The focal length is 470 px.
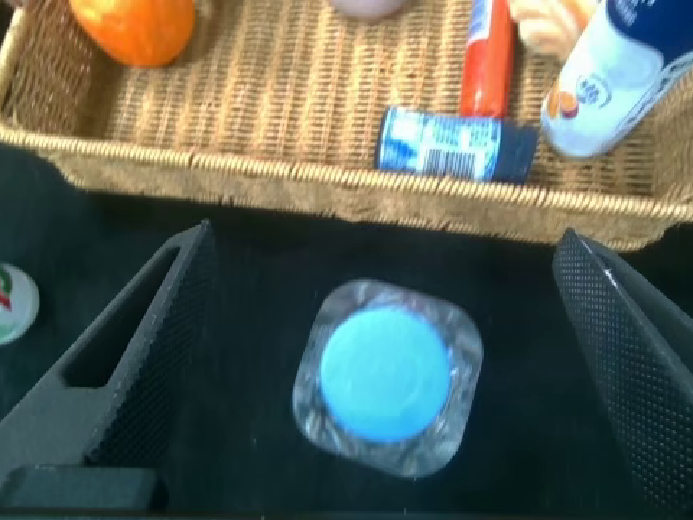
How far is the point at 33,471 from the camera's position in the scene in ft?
0.214

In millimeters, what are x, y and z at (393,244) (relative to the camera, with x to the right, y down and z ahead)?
(29, -9, 292)

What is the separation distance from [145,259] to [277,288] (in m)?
0.092

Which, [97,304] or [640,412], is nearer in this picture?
[640,412]

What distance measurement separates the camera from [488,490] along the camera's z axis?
0.827 feet

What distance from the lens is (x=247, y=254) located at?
11.86 inches

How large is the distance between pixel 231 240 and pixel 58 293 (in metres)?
0.121

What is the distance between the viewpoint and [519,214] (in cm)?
25.0

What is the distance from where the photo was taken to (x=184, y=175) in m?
0.271

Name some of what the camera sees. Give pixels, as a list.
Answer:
- clear water bottle (384,377)

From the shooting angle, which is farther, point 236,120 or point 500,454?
point 236,120

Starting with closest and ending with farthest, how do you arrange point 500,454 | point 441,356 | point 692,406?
point 692,406 < point 441,356 < point 500,454

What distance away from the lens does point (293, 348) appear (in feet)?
0.928

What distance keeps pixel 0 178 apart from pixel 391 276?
0.287 m

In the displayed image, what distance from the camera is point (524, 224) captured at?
0.262 meters

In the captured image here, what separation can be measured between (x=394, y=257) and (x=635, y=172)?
6.18 inches

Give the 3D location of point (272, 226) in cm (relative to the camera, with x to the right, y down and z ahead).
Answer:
(-4.8, -2.2, 30.4)

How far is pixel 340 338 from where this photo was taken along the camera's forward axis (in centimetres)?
11.3
